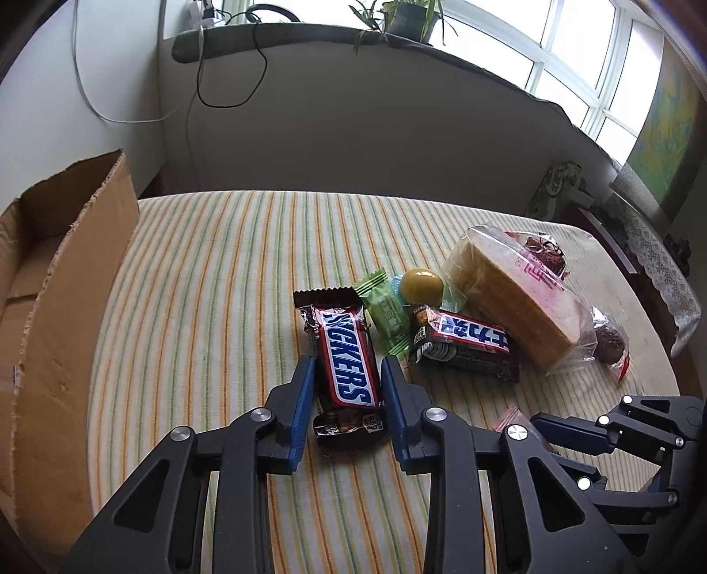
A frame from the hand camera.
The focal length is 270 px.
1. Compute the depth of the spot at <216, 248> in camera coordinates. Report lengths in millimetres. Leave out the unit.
167
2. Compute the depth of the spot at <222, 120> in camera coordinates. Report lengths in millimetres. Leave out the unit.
444
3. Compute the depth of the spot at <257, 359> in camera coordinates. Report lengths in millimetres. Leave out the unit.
126
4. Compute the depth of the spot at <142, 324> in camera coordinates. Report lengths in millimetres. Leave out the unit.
123
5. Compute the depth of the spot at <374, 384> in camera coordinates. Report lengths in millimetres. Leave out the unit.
112
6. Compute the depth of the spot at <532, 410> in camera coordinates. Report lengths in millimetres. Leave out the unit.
130
